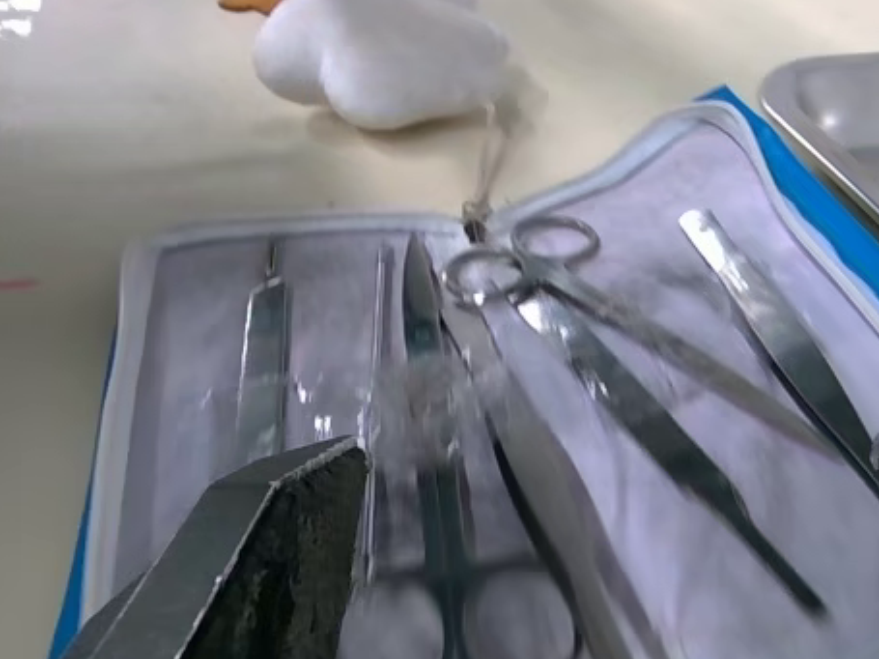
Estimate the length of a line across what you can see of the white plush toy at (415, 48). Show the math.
Actual size ≈ 8.3 cm
Opposite edges: (260, 33), (504, 58)
Size in the image = √((504 − 260)² + (58 − 33)²) = 245 px
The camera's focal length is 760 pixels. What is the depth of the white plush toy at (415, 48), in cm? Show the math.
Depth = focal length × actual size ÷ size in the image = 760 × 8.3 ÷ 245 = 25.7 cm
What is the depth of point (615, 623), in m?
0.130
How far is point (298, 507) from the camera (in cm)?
7.7
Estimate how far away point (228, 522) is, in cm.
6.8
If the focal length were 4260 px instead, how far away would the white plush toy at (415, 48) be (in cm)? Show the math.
Depth = focal length × actual size ÷ size in the image = 4260 × 8.3 ÷ 245 = 144.3 cm
